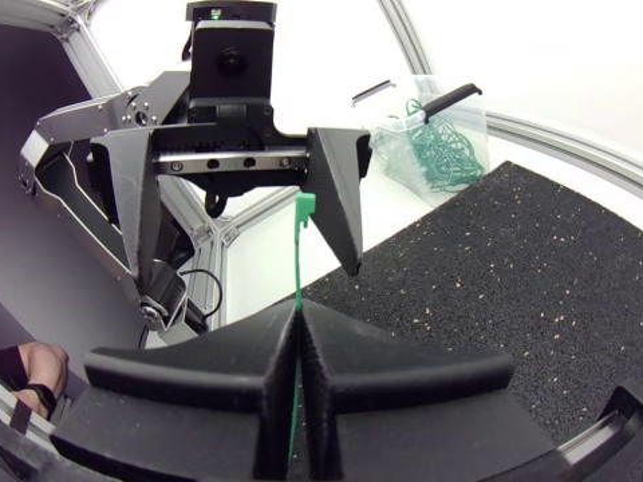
> From this vantage point, how far off is the spot at [445, 32]? Report lengths in inches.
21.8in
> Between the spot at [263, 192] and the spot at [102, 379], which is nearer the lens?
The spot at [102, 379]
> What's the length of the vector from the spot at [504, 30] to the spot at [109, 62]? Report lengths in inches.
35.1in
> From the spot at [445, 32], how far is the spot at [263, 192]? Report lengths in inches.
24.7in
> What's the depth to the spot at [398, 304]? Report lengths in inches.
14.6in
> Of the spot at [480, 332] and the spot at [504, 30], which one is farther from the camera?
The spot at [504, 30]
